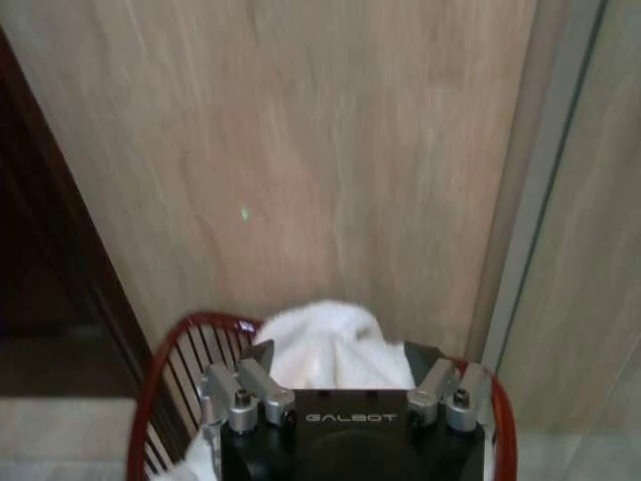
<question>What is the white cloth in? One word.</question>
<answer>Basket</answer>
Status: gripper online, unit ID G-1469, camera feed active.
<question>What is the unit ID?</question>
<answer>The unit ID is G-1469.</answer>
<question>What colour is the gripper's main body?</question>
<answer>The gripper's main body is black.</answer>
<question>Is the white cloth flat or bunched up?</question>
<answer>Bunched up</answer>
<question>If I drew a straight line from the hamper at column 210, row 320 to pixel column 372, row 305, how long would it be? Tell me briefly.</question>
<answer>Just about 22.1 cm.</answer>
